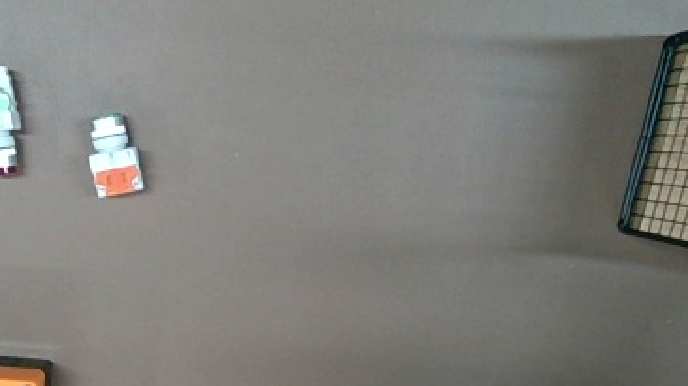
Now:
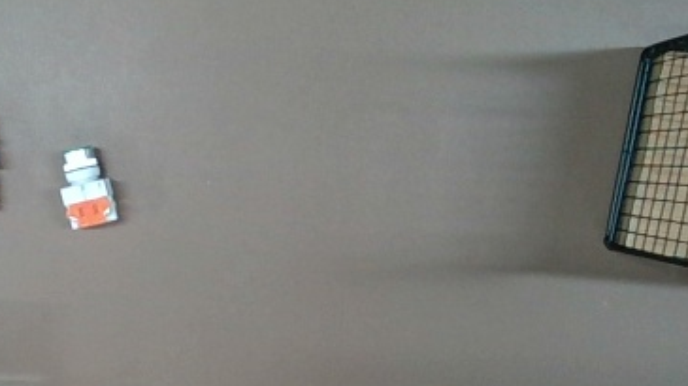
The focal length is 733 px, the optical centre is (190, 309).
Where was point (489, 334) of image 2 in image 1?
[503, 312]
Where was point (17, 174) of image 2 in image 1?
[42, 139]
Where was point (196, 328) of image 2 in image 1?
[218, 300]
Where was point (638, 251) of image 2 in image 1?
[653, 235]
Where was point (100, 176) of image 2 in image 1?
[128, 144]
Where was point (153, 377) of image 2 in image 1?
[173, 348]
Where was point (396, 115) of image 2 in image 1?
[425, 94]
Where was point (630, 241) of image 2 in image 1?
[645, 226]
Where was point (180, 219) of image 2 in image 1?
[206, 190]
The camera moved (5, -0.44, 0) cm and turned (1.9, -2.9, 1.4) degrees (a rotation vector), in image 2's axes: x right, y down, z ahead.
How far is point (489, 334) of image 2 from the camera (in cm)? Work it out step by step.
In image 1: (503, 312)
Lens distortion: small
With the camera's turn undone = (503, 312) rotated by (-1.9, 2.9, -1.4) degrees = (548, 328)
Parallax in x = 548 - 489 = 59 px
Pixels from centre = 548 - 190 = 358 px
Depth = (focal length · move right - pixels from centre · move ahead) / parallax = (733 · 5 - 358 · 0) / 59 = (3665 - 0) / 59 = 3665 / 59 = 62.1 cm
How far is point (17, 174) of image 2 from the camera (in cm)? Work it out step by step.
In image 1: (42, 139)
Lens distortion: small
With the camera's turn undone = (42, 139) rotated by (-1.9, 2.9, -1.4) degrees = (77, 169)
Parallax in x = 77 - 17 = 60 px
Pixels from centre = 77 - 190 = -113 px
Depth = (focal length · move right - pixels from centre · move ahead) / parallax = (733 · 5 - (-113) · 0) / 60 = (3665 - 0) / 60 = 3665 / 60 = 61.1 cm
